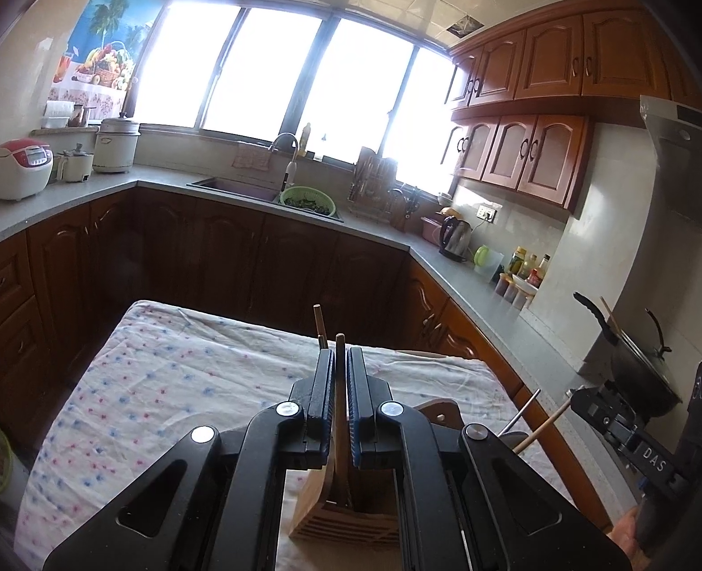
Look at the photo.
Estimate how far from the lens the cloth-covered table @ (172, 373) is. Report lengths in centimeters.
approximately 31.0 centimeters
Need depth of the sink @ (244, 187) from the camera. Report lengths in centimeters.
approximately 150.4 centimeters
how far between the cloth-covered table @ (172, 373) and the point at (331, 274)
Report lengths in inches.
approximately 42.3 inches
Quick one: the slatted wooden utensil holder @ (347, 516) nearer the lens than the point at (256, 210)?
yep
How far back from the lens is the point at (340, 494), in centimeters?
approximately 14.9 centimeters
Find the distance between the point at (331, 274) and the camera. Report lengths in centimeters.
approximately 135.9 centimeters
